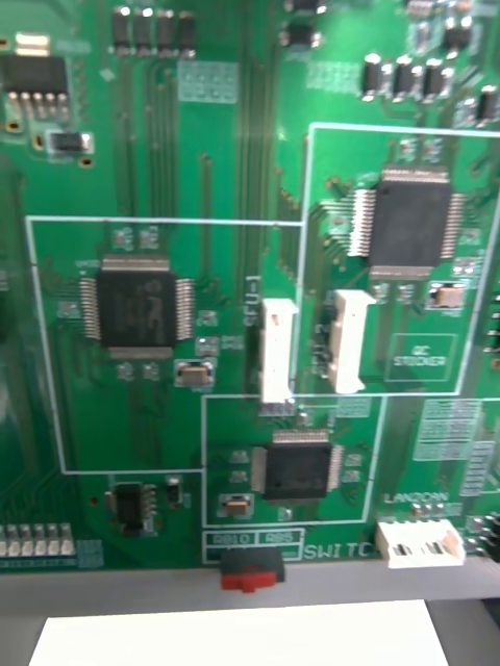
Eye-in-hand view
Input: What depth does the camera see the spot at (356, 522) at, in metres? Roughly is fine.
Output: 0.07 metres
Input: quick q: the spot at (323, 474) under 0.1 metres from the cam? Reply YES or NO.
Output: YES
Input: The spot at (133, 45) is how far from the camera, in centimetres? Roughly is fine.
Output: 4 centimetres
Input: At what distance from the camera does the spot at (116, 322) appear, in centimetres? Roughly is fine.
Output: 5 centimetres
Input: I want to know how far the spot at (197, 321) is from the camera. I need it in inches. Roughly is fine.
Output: 2 inches
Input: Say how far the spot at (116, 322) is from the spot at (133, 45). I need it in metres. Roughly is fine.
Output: 0.03 metres
